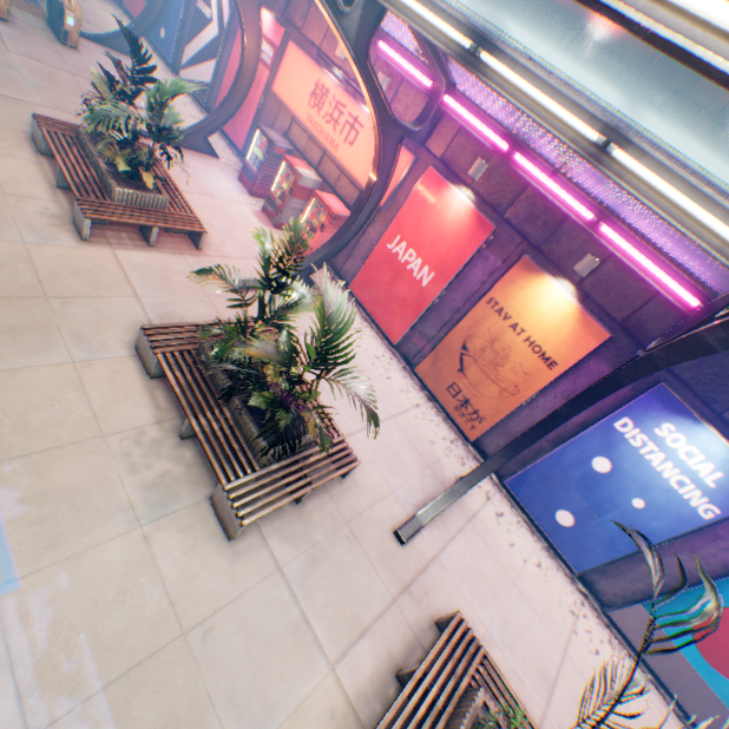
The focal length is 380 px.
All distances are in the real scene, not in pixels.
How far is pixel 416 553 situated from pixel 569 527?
4312 mm

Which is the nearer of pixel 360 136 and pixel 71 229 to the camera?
pixel 71 229

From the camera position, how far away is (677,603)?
802cm

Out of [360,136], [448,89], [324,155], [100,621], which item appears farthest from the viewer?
[324,155]

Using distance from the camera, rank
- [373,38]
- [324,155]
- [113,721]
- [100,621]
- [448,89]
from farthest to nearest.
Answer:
[324,155]
[448,89]
[373,38]
[100,621]
[113,721]

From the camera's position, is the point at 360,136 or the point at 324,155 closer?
the point at 360,136

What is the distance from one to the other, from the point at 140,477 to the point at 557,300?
349 inches

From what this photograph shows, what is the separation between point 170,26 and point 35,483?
21164 millimetres

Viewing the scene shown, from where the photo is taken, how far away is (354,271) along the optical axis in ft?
40.8

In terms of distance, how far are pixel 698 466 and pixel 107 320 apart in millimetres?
11728

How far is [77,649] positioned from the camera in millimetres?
4119

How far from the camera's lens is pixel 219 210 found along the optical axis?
1181 cm

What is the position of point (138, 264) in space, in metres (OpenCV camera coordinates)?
(-5.06, -2.23, 8.39)

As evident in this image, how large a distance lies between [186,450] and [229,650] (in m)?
2.92

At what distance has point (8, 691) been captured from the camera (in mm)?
3686

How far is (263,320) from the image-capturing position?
638cm

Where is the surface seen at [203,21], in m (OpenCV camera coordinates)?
(-6.60, -14.02, 15.38)

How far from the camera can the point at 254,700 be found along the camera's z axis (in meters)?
4.65

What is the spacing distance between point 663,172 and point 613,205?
4.15 meters

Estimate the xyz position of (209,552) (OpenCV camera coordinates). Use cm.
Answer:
(-225, 272, 544)

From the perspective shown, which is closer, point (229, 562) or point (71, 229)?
point (229, 562)

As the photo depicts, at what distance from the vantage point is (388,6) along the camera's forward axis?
6.06 meters

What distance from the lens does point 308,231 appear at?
1220 centimetres
